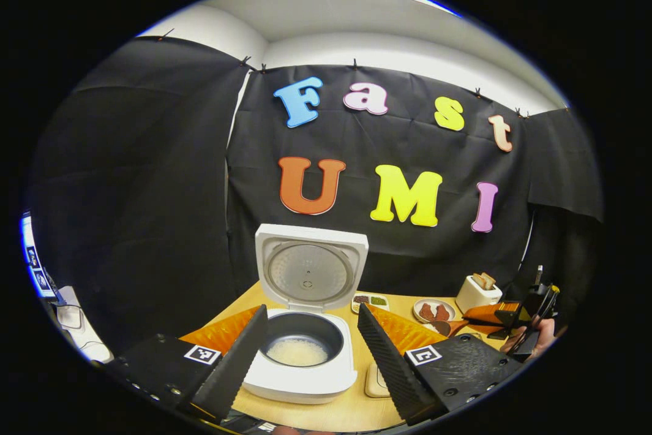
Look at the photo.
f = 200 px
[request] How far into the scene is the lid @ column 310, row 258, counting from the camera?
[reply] 389 mm
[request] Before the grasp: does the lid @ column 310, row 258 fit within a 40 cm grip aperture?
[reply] yep
